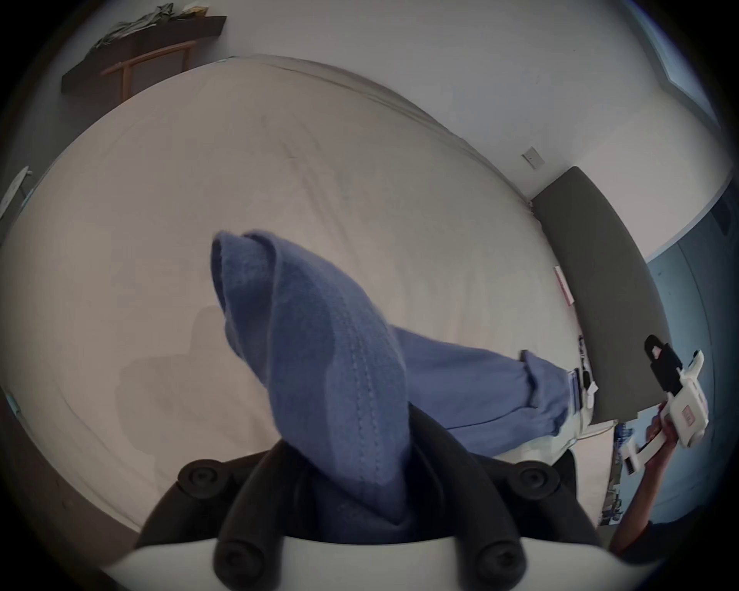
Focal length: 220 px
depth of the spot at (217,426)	12.6 centimeters
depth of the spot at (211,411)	12.9 centimeters
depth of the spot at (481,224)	49.7 centimeters
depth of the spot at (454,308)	30.8 centimeters
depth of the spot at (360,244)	27.1 centimeters
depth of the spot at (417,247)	32.2 centimeters
